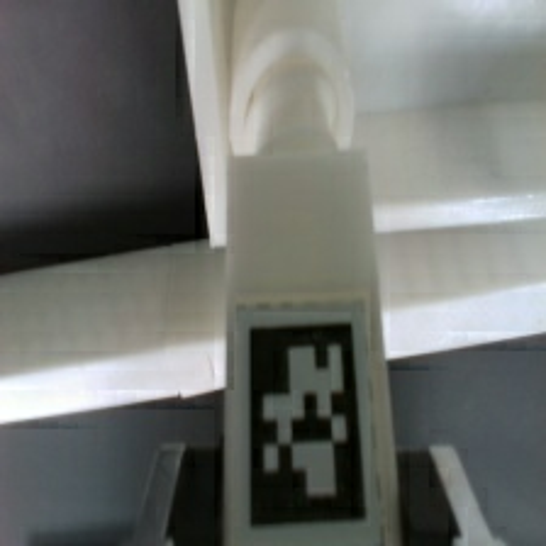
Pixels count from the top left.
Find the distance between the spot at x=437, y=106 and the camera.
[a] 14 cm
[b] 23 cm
a
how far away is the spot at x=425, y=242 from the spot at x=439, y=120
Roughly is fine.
3 cm.
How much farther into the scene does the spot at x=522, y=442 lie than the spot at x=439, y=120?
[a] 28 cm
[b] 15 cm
b
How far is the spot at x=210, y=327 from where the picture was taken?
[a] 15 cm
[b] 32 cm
a
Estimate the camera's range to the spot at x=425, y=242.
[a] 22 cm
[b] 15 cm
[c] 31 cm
b
